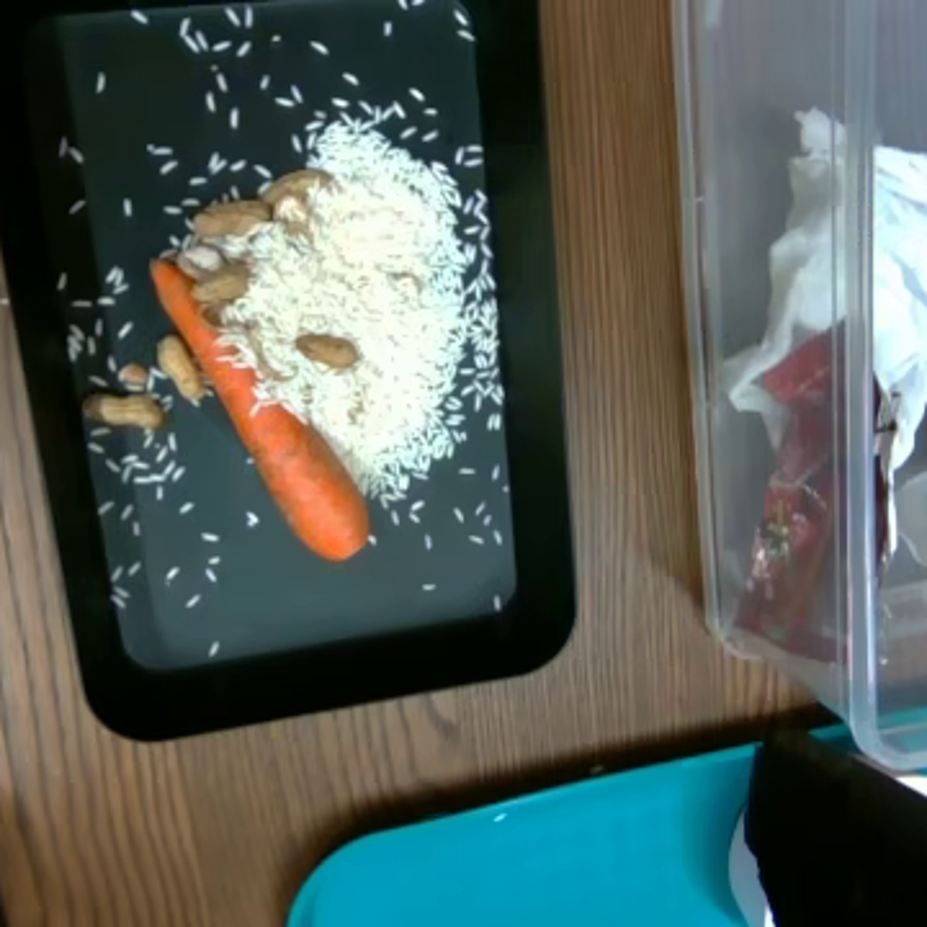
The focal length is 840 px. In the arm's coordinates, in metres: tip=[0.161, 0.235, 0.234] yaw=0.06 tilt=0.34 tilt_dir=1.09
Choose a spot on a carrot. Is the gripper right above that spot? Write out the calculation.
Carrot: pixel (315, 493)
Where the gripper would land: (242, 453)
Offset right in the picture ≈ 0.026 m
Offset up in the picture ≈ -0.013 m
Picture right, in the arm's axes = (cos(yaw), sin(yaw)) = (cos(0.06), sin(0.06)) = (0.998, 0.060)
Picture up, in the arm's axes = (-sin(yaw), cos(yaw)) = (-0.060, 0.998)
Move = offset right × picture right + offset up × picture up = 0.026 × (0.998, 0.060) + (-0.013) × (-0.060, 0.998) = (0.027, -0.011) m
Target = tip + move = (0.161, 0.235) + (0.027, -0.011) = (0.188, 0.224) m
Length of the move = √(0.027² + (-0.011)²) = 0.029 m
Lined up (within 0.02 m)? 0.029 ≥ 0.02, so no
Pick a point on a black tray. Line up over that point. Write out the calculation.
Black tray: pixel (310, 634)
Where the gripper would land: (242, 453)
Offset right in the picture ≈ 0.027 m
Offset up in the picture ≈ -0.077 m
Picture right, in the arm's axes = (cos(yaw), sin(yaw)) = (cos(0.06), sin(0.06)) = (0.998, 0.060)
Picture up, in the arm's axes = (-sin(yaw), cos(yaw)) = (-0.060, 0.998)
Move = offset right × picture right + offset up × picture up = 0.027 × (0.998, 0.060) + (-0.077) × (-0.060, 0.998) = (0.032, -0.075) m
Target = tip + move = (0.161, 0.235) + (0.032, -0.075) = (0.193, 0.160) m
Length of the move = √(0.032² + (-0.075)²) = 0.082 m
Lined up before moving (within 0.02 m)? 0.082 ≥ 0.02, so no
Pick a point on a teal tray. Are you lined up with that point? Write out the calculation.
Teal tray: pixel (596, 851)
Where the gripper would land: (242, 453)
Offset right in the picture ≈ 0.163 m
Offset up in the picture ≈ -0.191 m
Picture right, in the arm's axes = (cos(yaw), sin(yaw)) = (cos(0.06), sin(0.06)) = (0.998, 0.060)
Picture up, in the arm's axes = (-sin(yaw), cos(yaw)) = (-0.060, 0.998)
Move = offset right × picture right + offset up × picture up = 0.163 × (0.998, 0.060) + (-0.191) × (-0.060, 0.998) = (0.174, -0.181) m
Target = tip + move = (0.161, 0.235) + (0.174, -0.181) = (0.335, 0.054) m
Length of the move = √(0.174² + (-0.181)²) = 0.251 m
Lined up (within 0.02 m)? 0.251 ≥ 0.02, so no
